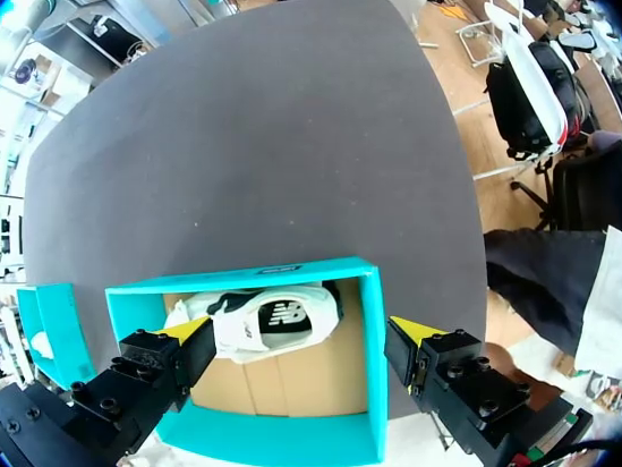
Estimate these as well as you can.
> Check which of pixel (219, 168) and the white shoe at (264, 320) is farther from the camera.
pixel (219, 168)
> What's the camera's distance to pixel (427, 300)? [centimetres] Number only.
35.1
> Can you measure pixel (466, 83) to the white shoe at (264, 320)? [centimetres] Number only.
172.0
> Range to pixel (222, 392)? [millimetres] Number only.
365
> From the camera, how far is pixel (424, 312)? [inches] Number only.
13.8
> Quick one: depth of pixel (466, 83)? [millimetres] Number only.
1085
